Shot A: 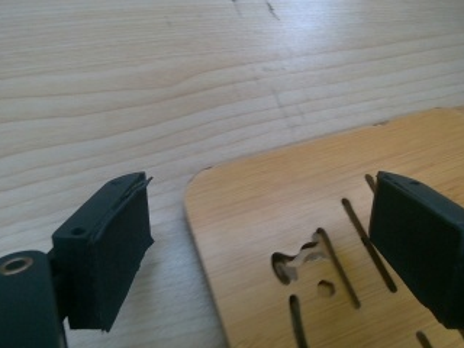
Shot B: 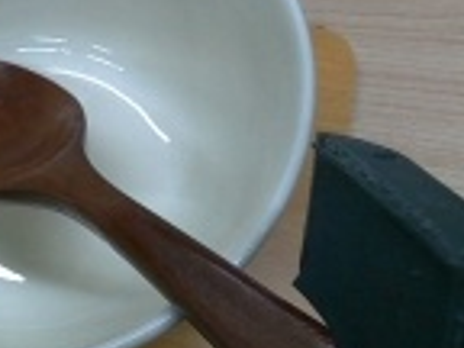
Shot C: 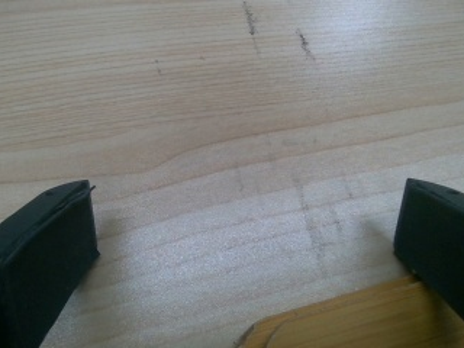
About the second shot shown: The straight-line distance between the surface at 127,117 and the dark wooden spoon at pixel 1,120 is 3.9 centimetres.
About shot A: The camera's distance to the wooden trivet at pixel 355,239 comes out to 11.9 centimetres.
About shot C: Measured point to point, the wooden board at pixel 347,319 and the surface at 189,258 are 4.7 centimetres apart.
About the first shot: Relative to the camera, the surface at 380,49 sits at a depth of 18.6 centimetres.
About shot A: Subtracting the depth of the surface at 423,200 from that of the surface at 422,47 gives 11.7 centimetres.
